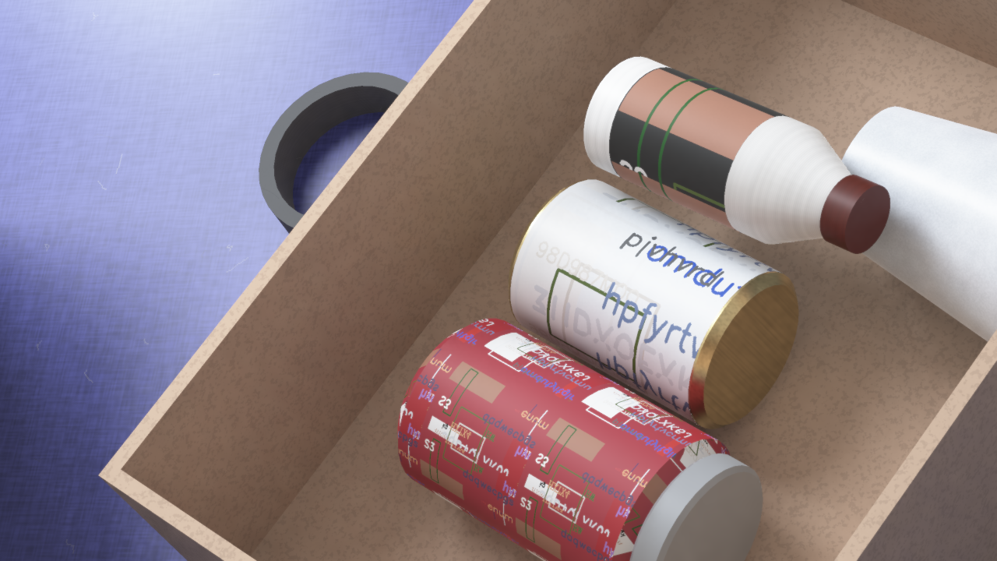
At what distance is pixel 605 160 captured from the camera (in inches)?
44.70

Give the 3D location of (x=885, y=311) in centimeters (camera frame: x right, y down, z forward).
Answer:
(17.0, 1.4, 114.8)

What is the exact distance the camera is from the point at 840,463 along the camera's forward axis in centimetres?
111.9

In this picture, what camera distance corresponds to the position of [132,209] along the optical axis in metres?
1.32

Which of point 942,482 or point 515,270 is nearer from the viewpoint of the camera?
point 942,482

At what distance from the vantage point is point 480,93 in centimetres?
117.7

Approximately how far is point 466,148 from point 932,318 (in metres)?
0.22

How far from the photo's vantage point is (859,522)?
110.3 centimetres

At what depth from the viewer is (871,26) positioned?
1.23m

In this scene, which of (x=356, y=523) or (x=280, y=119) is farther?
(x=280, y=119)

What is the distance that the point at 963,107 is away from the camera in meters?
1.19

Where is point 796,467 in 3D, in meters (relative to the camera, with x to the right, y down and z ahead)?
(0.128, 0.080, 1.125)

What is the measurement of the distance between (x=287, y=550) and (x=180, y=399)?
0.12 metres

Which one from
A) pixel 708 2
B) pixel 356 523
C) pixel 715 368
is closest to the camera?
pixel 715 368

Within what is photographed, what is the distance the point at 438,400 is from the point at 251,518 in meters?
0.13

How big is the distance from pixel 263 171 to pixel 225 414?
178 mm

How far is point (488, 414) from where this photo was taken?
109.3 cm
